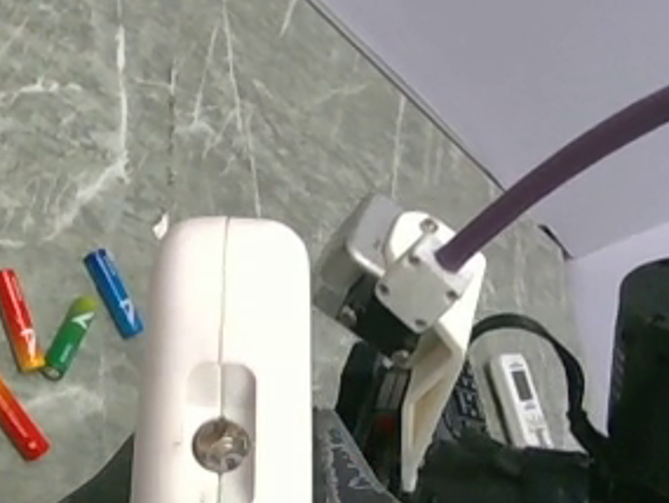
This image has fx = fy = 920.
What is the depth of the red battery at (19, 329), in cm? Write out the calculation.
Actual size ≈ 4.4 cm
Endpoints: (0, 270), (33, 371)
Size in pixels = √((33 - 0)² + (371 - 270)²) = 106 px
Depth = focal length · actual size / size in pixels = 920 · 4.4 / 106 = 38.2 cm
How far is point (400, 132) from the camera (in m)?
0.779
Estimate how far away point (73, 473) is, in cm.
38.4
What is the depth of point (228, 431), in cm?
8.3
